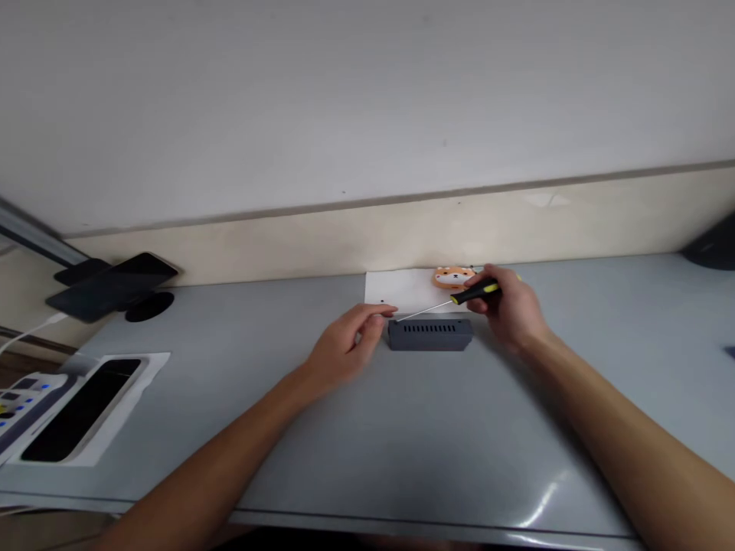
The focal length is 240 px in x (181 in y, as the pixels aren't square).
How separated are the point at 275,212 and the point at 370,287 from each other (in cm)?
22.7

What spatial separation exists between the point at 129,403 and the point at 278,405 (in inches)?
9.93

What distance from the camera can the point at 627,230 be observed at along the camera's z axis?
0.43m

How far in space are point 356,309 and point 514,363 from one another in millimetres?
197

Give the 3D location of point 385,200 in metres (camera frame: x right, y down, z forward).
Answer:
(0.025, -0.143, 0.344)

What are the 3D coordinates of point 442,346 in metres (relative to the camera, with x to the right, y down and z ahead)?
(0.091, 0.115, 0.300)

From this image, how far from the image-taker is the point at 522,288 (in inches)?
9.89

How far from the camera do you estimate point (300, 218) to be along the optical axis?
0.37 meters

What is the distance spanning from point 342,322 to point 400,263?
21.1cm

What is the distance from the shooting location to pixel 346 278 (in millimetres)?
459

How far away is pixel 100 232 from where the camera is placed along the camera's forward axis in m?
0.37

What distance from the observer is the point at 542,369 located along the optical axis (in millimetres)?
251

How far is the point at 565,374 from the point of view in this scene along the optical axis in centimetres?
23.4

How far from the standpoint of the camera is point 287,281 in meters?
0.47

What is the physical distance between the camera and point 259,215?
0.37m

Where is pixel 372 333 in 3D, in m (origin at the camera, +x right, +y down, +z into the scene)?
(0.005, 0.086, 0.272)

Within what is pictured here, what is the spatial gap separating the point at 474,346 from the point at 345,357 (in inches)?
6.94

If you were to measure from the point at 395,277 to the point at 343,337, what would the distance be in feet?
0.68
